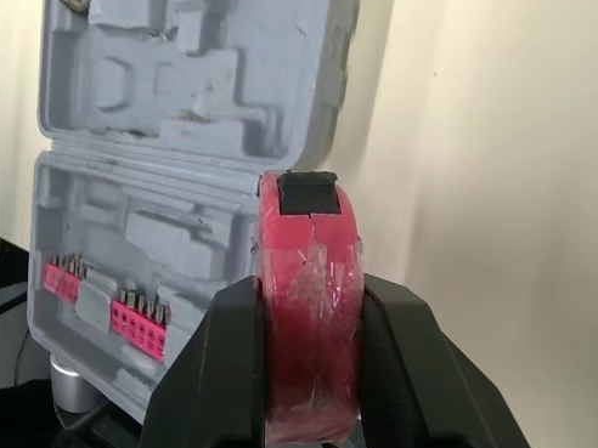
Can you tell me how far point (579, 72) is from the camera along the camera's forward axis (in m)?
0.13

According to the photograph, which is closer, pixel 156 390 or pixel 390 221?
pixel 156 390

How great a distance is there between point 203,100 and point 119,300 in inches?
4.45

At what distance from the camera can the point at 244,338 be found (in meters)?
0.07

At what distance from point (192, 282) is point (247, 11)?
0.12m

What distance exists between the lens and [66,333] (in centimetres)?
28.6

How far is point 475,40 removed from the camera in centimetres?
14.7

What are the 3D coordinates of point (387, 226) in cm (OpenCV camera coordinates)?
(3.0, 0.1, 16.3)

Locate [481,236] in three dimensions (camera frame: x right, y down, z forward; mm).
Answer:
(54, 4, 143)

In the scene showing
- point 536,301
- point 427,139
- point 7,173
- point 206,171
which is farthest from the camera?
point 7,173

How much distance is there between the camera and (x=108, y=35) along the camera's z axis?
254 mm

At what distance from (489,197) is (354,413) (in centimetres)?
8.7

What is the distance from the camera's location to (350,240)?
7.9 cm

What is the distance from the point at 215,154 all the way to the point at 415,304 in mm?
135

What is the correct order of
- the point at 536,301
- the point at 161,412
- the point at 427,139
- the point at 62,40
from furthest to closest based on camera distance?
the point at 62,40, the point at 427,139, the point at 536,301, the point at 161,412

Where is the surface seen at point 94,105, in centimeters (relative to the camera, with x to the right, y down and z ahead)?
(-11.8, -6.8, 26.7)

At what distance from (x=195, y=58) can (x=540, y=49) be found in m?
0.14

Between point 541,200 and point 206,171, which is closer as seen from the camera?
point 541,200

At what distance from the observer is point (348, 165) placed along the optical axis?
0.17m

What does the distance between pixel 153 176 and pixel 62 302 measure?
0.14 m

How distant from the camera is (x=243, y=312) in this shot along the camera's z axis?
7.4 centimetres

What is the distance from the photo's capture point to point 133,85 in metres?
0.24

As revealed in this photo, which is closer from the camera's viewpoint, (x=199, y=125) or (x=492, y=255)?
(x=492, y=255)
